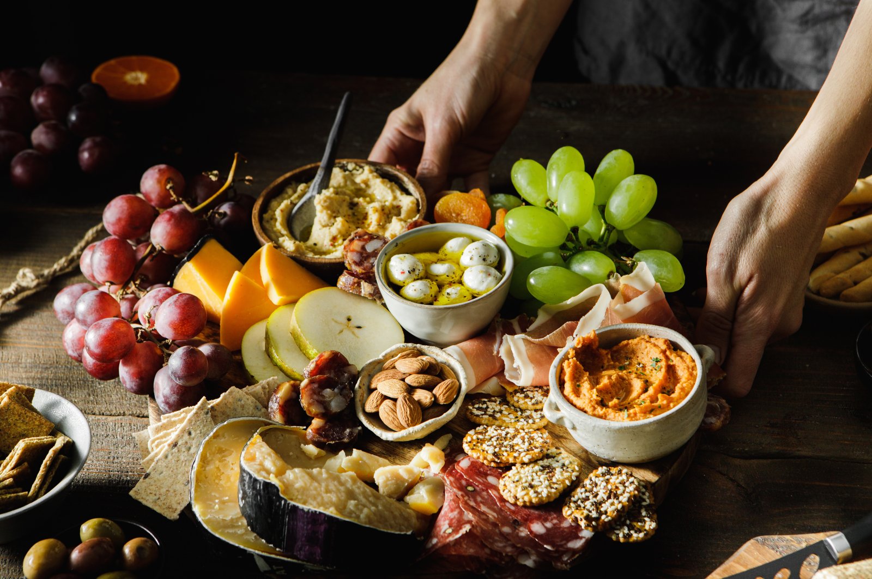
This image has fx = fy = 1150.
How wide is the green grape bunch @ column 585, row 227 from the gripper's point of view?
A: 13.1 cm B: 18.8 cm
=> A
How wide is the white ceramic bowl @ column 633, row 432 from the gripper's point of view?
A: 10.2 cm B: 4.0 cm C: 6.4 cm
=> A
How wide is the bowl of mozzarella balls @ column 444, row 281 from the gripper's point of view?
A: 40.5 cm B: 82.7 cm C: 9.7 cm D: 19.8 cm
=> C
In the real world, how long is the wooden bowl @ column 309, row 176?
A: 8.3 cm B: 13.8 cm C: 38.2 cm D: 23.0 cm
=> B
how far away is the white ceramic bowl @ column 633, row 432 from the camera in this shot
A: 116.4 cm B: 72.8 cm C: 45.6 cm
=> B
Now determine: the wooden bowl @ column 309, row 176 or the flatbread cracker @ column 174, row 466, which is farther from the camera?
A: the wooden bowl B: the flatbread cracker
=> A
